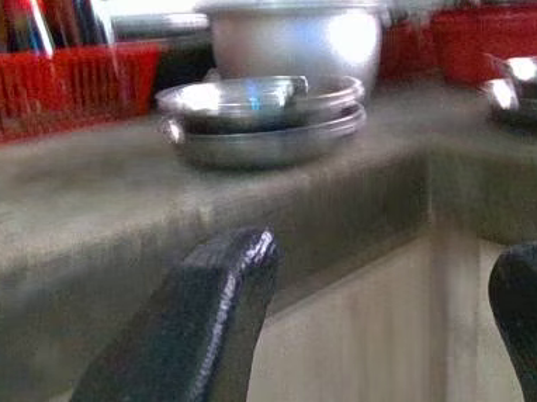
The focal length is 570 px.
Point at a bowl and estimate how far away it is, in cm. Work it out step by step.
Pixel: (311, 34)
Edges: (211, 26), (380, 43)
Size in pixels = sqrt((380 - 211)^2 + (43 - 26)^2) = 170 px
True size: about 19.9 cm
Distance from the camera = focal length * true size / size in pixels = 570 * 19.9 / 170 = 66.7 cm
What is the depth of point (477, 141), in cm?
47.4
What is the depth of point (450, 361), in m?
0.560
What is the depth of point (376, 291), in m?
0.471
